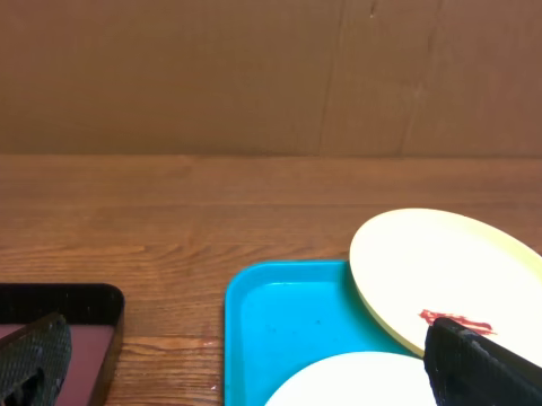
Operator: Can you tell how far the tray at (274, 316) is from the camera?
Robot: 31.4 cm
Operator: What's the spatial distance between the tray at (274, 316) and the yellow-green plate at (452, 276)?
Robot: 18.0 cm
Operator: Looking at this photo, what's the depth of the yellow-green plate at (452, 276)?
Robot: 36.3 cm
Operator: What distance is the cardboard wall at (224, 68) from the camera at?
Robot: 54.1 cm
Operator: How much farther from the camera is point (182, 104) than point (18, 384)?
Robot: 49.4 cm
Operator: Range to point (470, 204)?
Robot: 50.9 cm
